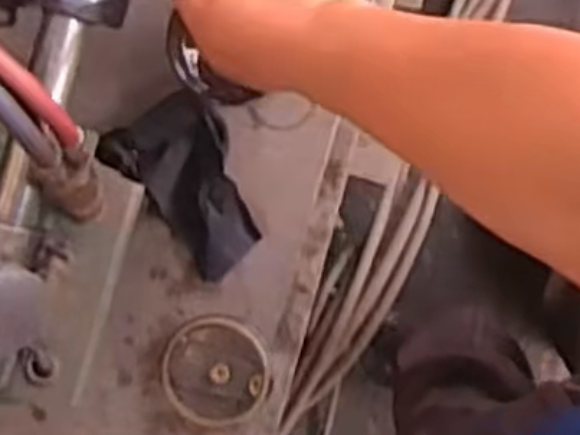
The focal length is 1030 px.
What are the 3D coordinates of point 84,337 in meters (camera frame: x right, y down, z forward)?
(-0.141, 0.082, 0.701)

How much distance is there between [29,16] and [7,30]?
0.055 ft

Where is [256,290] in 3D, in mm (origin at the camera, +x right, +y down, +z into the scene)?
(-26, 54, 778)

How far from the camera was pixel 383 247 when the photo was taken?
113.2 cm

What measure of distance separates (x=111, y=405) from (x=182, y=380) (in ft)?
0.21

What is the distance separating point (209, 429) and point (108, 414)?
0.264 feet

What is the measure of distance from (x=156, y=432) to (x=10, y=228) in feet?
0.87

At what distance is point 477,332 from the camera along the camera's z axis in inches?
52.08

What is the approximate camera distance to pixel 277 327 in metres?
0.78

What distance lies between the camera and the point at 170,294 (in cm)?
78.7

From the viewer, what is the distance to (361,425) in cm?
146.4

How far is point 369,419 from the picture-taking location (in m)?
1.46

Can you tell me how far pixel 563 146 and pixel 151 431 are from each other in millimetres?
493

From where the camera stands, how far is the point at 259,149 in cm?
77.4

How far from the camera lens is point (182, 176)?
77.4 cm

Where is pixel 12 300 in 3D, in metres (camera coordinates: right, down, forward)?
(-0.155, 0.046, 0.566)

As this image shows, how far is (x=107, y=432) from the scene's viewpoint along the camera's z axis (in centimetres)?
79.5
